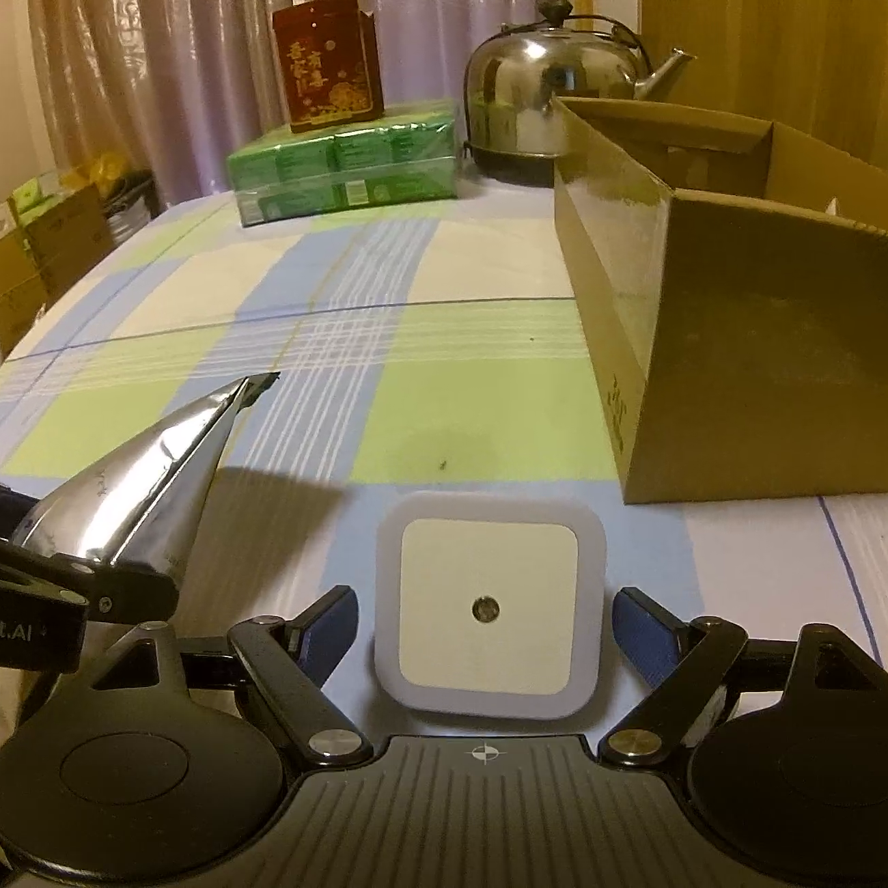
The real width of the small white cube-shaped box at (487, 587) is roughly 5.4 centimeters.
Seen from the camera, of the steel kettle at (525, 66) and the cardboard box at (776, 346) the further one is the steel kettle.
